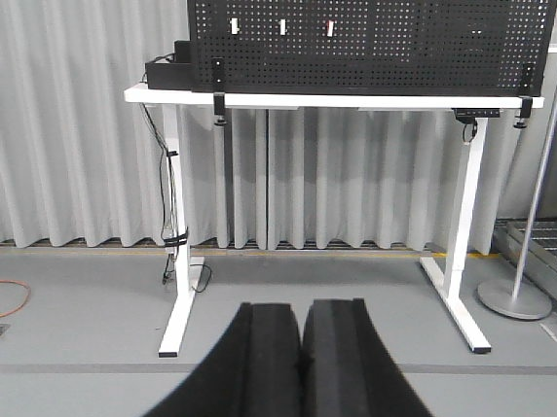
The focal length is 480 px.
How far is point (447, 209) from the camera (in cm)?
227.9
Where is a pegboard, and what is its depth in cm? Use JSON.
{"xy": [390, 48], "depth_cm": 131.9}
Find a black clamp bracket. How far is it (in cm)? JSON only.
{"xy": [217, 62], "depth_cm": 130.1}
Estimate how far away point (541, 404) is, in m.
1.409
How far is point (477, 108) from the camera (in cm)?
136.5
